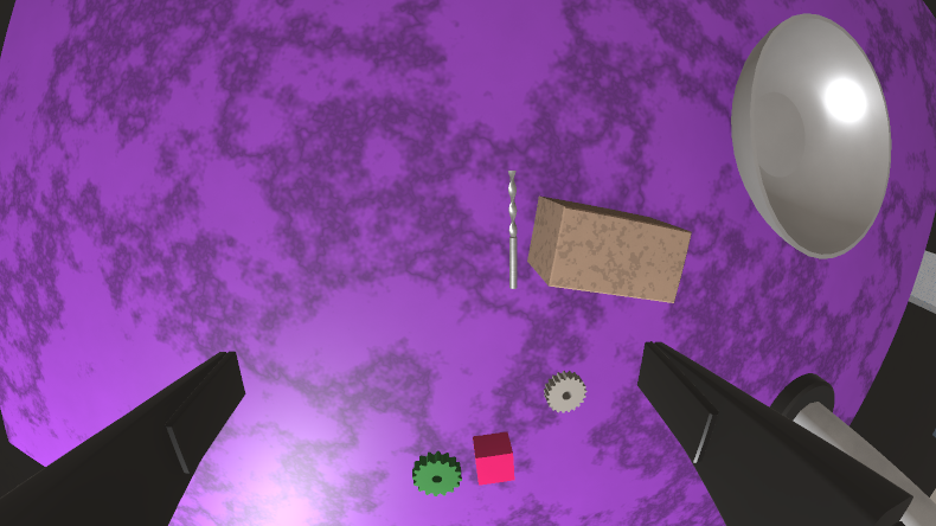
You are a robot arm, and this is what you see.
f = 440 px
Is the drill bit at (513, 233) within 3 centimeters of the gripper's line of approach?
Nope

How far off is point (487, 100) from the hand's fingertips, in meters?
0.187

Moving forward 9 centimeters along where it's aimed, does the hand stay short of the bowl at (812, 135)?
Yep

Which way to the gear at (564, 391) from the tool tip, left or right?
right

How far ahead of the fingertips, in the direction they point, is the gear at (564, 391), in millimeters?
152

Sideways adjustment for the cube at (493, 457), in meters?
right by 0.038

